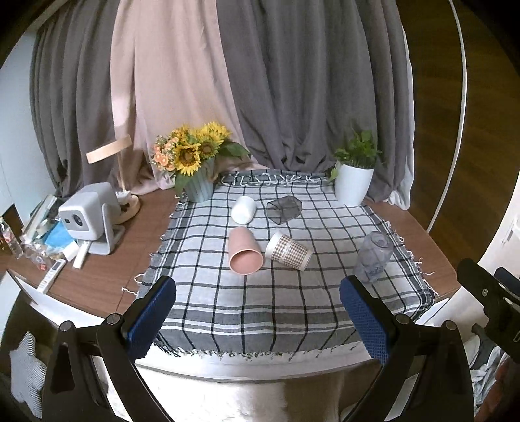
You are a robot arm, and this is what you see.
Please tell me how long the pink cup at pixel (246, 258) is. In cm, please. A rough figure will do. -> Approx. 12 cm.
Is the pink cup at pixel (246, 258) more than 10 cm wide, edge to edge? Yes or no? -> No.
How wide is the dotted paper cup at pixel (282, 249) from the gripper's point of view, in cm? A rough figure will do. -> Approx. 6 cm.
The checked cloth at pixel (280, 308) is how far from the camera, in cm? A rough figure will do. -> Approx. 36 cm.
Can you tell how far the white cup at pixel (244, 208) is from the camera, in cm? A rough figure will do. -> Approx. 56 cm.
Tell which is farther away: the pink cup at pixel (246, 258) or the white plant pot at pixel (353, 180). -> The white plant pot.
